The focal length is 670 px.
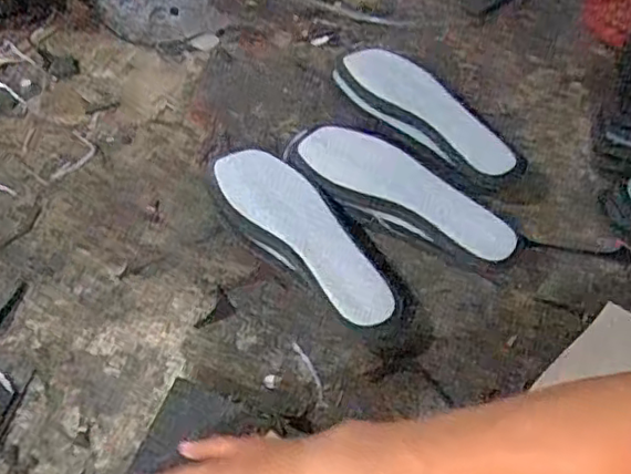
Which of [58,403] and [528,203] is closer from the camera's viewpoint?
[58,403]

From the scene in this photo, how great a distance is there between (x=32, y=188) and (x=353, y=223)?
0.329 m

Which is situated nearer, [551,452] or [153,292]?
[551,452]

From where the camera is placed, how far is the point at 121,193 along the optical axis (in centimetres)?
68.7

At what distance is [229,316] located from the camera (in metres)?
0.607

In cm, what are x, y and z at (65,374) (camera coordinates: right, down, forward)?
(-21.1, 11.7, 56.6)

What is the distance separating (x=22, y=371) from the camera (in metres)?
0.561

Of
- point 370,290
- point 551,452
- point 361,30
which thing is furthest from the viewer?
point 361,30

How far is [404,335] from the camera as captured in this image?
1.985 ft

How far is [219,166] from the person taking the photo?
66.3cm

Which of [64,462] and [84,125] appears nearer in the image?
[64,462]

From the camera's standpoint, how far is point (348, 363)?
592mm

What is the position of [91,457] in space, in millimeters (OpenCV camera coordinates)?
(-177, 174, 528)

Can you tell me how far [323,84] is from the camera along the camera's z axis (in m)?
0.796

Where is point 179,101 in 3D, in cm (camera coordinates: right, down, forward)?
(-15.6, -15.6, 77.1)

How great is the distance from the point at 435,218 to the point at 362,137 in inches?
4.84

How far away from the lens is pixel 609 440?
35.6 centimetres

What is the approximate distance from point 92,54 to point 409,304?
1.599ft

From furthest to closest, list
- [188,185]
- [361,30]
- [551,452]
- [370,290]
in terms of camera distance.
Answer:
[361,30] → [188,185] → [370,290] → [551,452]

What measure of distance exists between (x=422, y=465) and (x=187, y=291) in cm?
31.2

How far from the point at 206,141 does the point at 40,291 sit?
242 mm

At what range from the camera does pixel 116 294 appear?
61.5cm

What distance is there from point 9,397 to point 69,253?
0.491 ft
